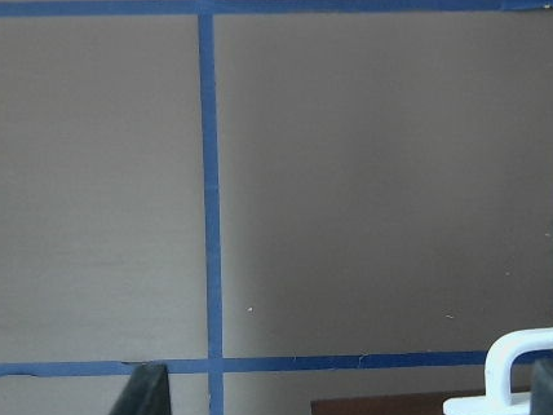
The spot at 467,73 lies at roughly 39.2 centimeters from the camera.
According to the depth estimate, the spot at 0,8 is 39.7 centimeters from the camera.
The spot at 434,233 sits 39.9 centimeters from the camera.
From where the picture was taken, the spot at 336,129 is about 39.7 centimeters away.
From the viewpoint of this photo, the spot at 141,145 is 40.1 centimeters away.
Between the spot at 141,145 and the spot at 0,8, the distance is 12.3 centimeters.
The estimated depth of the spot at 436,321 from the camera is 40.3 centimeters.
